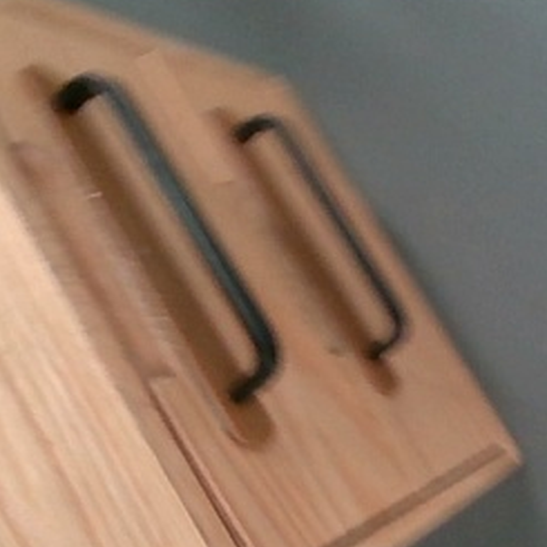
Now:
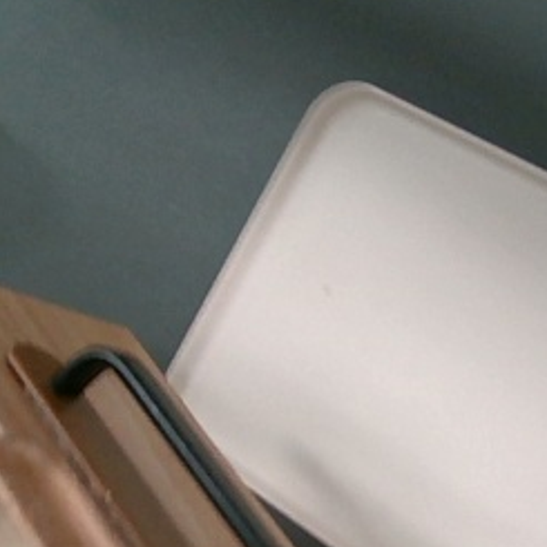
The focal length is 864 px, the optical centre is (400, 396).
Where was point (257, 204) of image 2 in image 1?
out of view
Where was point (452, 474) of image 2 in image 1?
out of view
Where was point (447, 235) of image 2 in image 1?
out of view
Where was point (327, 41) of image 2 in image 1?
out of view
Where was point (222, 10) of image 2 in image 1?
out of view
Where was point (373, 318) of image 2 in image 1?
out of view
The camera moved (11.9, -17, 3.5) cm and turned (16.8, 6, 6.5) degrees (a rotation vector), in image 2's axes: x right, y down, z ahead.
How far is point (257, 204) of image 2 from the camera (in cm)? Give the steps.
Same point in image 1: out of view, so can't triangulate
Depth by eye ≈ 59.0 cm
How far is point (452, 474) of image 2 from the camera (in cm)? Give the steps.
Same point in image 1: out of view, so can't triangulate
Depth by eye ≈ 53.6 cm
